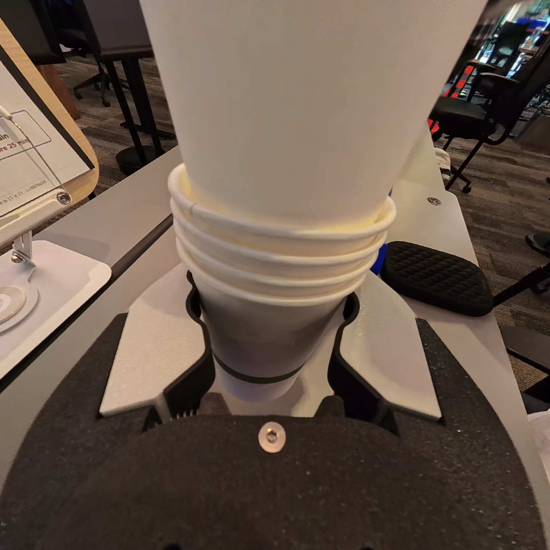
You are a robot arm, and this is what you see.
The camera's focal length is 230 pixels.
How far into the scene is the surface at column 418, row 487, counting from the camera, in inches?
1.7

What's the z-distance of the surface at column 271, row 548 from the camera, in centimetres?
3.6

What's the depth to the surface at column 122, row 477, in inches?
1.7

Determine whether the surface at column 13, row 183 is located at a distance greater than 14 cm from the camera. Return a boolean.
True

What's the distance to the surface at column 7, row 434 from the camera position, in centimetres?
22.4

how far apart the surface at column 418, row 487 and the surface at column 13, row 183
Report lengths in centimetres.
34.1

